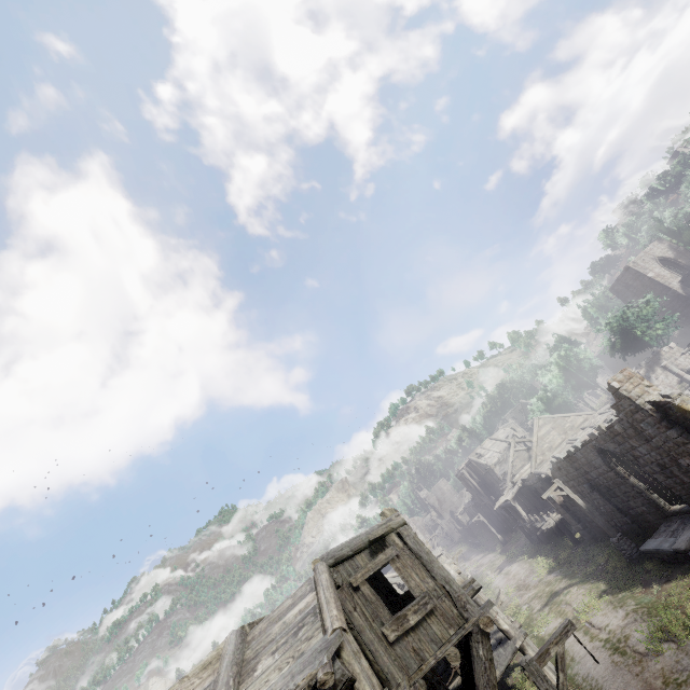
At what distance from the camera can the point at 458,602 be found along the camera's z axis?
8.02 m

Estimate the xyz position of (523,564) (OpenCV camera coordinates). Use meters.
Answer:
(16.61, 20.43, 32.12)

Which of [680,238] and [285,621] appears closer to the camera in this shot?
[285,621]

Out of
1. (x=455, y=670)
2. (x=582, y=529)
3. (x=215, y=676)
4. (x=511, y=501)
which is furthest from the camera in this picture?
(x=511, y=501)

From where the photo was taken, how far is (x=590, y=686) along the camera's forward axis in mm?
12781

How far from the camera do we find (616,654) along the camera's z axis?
513 inches

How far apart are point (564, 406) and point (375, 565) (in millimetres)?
43143

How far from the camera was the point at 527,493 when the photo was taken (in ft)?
115

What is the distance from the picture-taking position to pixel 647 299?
31875 mm

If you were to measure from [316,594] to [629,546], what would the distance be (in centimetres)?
1884

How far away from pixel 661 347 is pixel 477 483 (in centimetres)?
3359

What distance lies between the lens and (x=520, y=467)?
1730 inches

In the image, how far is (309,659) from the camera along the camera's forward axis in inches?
241

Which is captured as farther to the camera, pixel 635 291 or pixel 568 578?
pixel 635 291

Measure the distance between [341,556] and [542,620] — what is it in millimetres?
18288

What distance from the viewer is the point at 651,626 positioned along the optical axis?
12.8 meters

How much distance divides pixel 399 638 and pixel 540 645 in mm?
15907

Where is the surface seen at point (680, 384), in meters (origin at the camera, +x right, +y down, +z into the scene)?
(27.45, 3.22, 28.20)

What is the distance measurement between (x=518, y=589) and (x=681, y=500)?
1655 centimetres

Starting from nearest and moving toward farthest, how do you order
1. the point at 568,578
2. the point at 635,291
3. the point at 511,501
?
1. the point at 568,578
2. the point at 511,501
3. the point at 635,291

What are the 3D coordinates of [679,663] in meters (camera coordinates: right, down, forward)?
(10.50, 9.99, 10.82)

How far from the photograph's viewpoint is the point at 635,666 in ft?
39.1
